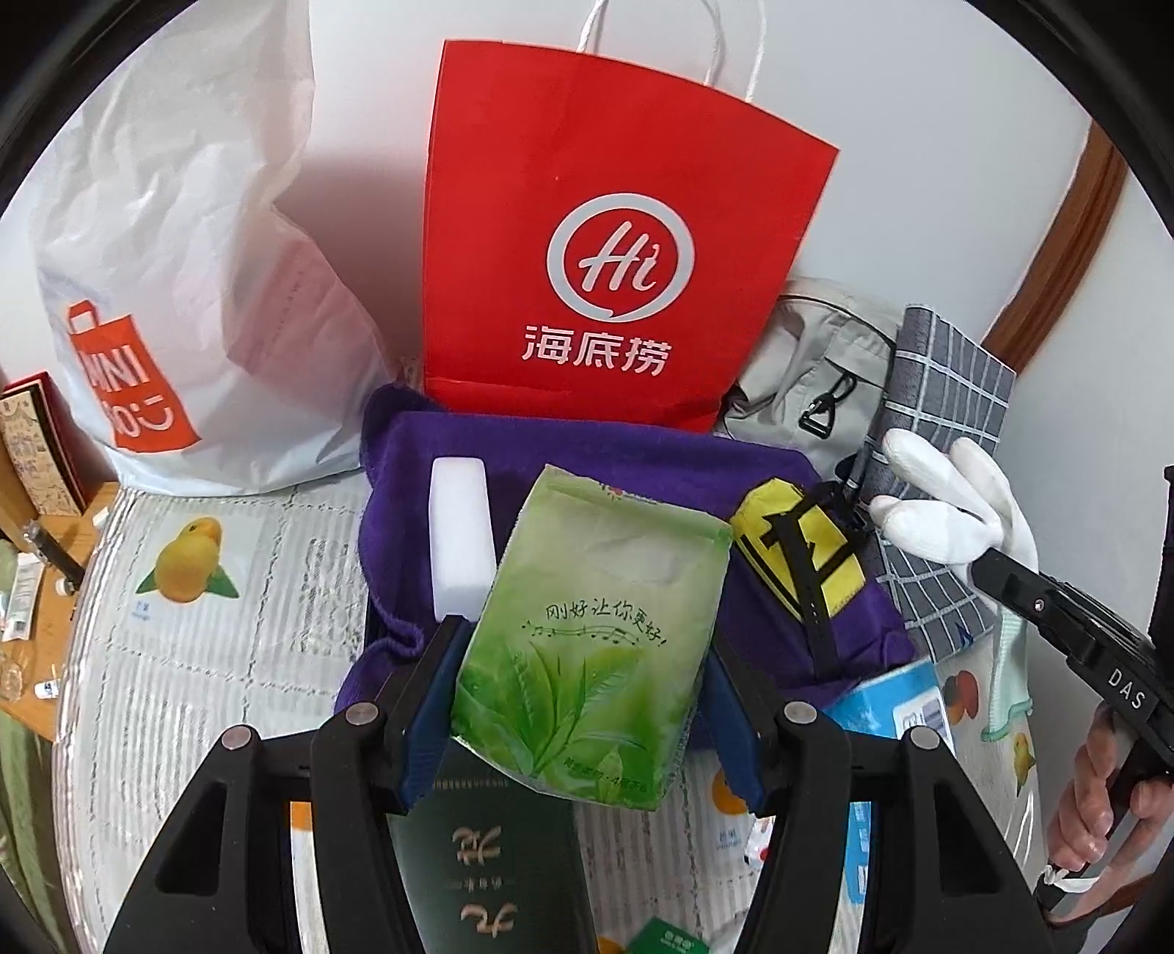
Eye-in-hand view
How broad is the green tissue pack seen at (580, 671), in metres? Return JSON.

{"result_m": 0.052}

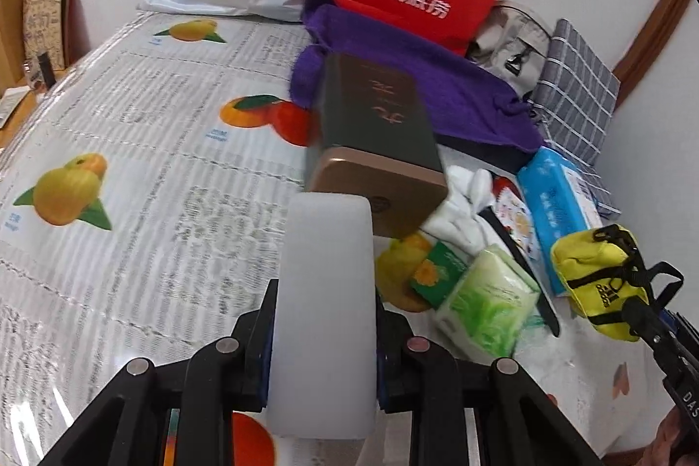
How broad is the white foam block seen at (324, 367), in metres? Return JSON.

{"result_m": 0.031}

